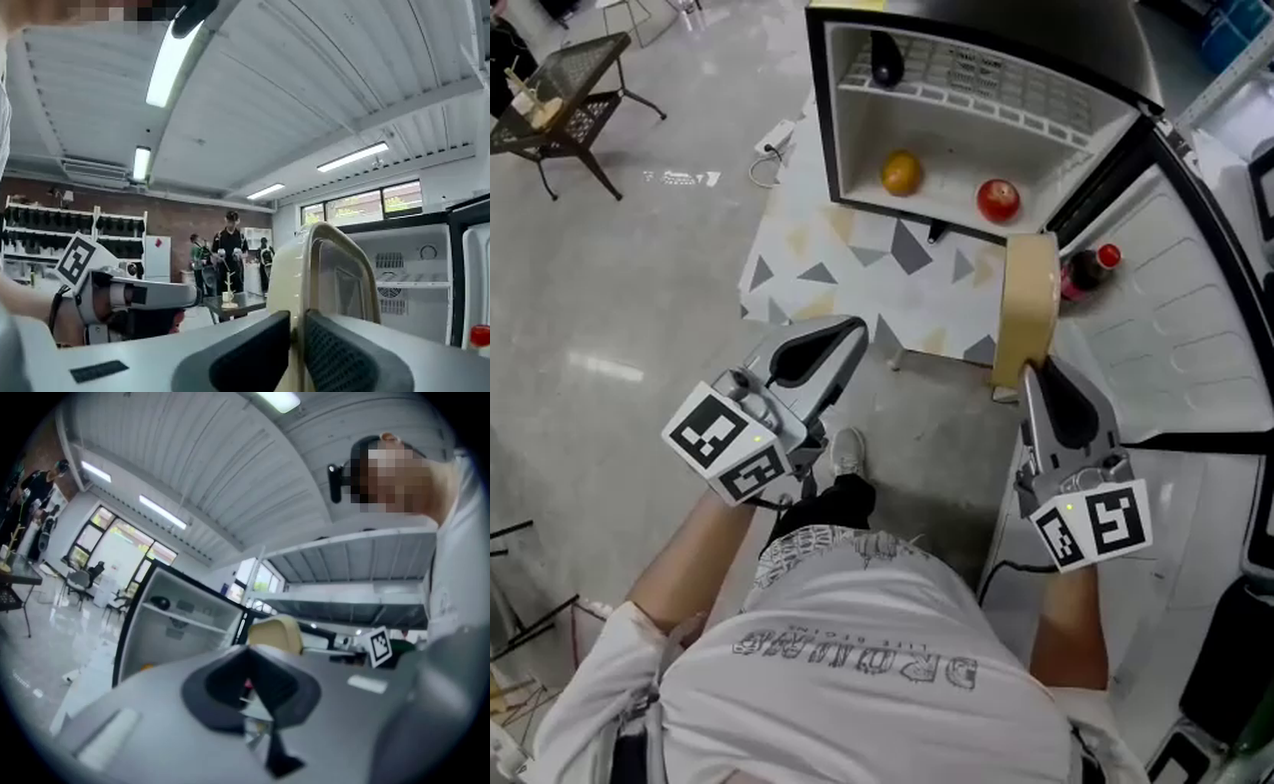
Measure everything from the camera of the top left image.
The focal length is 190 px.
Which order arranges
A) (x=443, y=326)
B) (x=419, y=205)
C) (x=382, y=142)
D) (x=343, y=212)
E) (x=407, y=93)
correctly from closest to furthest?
(x=443, y=326)
(x=407, y=93)
(x=382, y=142)
(x=419, y=205)
(x=343, y=212)

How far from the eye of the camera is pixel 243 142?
3.102 m

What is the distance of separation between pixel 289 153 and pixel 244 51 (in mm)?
2005

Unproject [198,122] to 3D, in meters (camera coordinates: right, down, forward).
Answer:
(-0.669, -1.010, 2.640)

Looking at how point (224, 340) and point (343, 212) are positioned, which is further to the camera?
point (343, 212)

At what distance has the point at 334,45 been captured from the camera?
1.330 m

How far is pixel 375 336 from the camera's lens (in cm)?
5.2

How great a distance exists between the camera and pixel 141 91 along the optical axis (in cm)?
204.7

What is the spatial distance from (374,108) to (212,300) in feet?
10.034

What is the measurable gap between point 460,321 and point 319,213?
4955mm

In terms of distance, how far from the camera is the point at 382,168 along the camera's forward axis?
3.401 metres

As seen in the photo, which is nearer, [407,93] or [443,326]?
[443,326]

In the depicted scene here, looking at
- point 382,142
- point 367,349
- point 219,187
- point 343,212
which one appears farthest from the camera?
point 219,187

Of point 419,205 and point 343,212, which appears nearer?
point 419,205

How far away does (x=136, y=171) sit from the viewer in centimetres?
317.4

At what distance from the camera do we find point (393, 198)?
10.466 feet

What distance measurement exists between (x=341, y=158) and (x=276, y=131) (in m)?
1.092

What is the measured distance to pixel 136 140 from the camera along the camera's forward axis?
2962mm

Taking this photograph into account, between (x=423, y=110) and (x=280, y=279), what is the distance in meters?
2.676

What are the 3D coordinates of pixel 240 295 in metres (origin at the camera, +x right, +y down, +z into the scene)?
(-0.097, 1.184, 2.119)

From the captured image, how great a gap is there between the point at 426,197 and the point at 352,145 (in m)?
1.911

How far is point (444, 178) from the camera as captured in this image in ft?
7.406

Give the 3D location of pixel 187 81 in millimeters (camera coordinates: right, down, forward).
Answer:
(-583, -1066, 1706)
